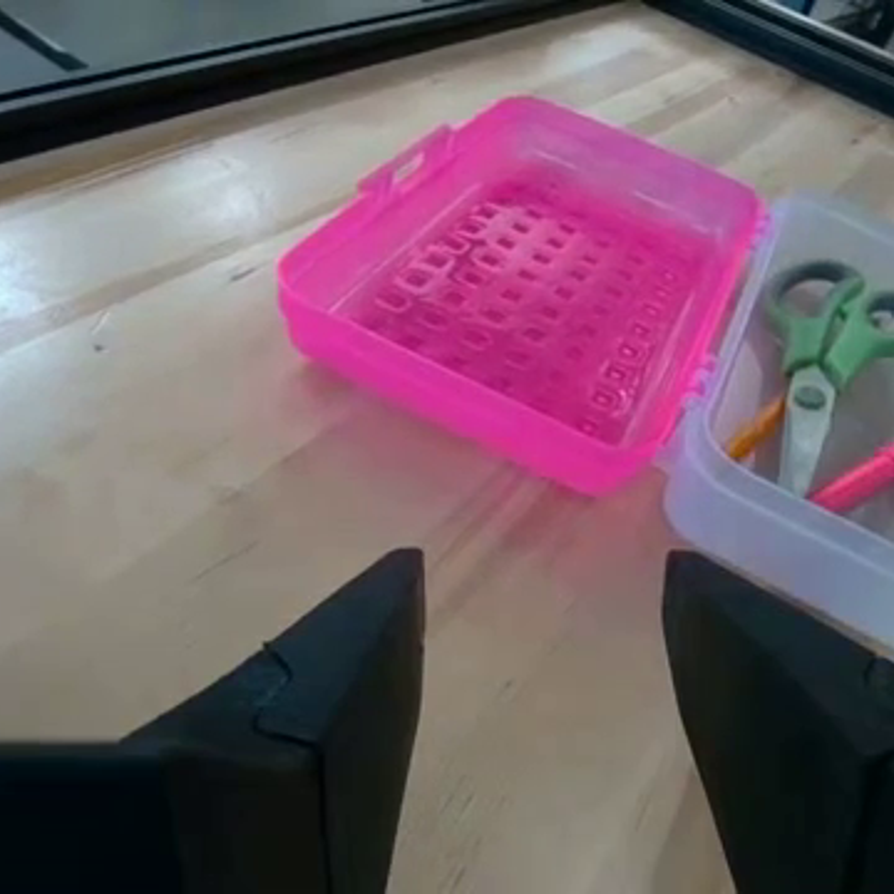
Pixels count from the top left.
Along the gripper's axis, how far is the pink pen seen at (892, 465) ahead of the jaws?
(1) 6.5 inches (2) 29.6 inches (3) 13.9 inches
1
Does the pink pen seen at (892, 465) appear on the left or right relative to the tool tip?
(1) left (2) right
2
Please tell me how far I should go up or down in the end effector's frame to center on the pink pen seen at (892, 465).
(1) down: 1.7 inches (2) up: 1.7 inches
1
